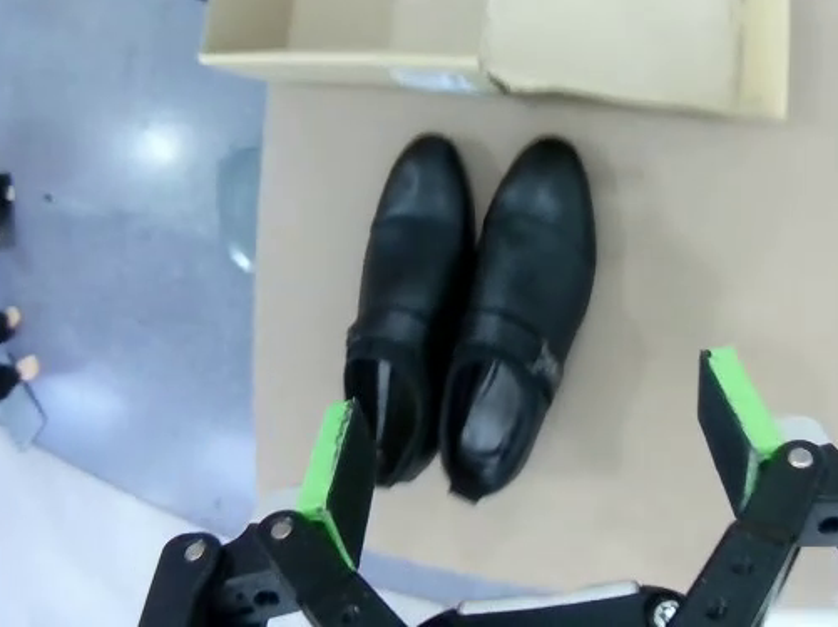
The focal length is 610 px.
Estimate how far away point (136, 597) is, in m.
1.942
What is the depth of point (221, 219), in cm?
114.4
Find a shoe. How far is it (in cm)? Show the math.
Pixel: (536, 266)
Endpoints: (481, 497), (564, 142)
Apparent span = sqrt((564 - 481)^2 + (497 - 142)^2) = 365 px
Physical span ≈ 26.5 cm
Distance = focal length * physical span / apparent span = 610 * 26.5 / 365 = 44.3 cm
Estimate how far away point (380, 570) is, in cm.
165.0
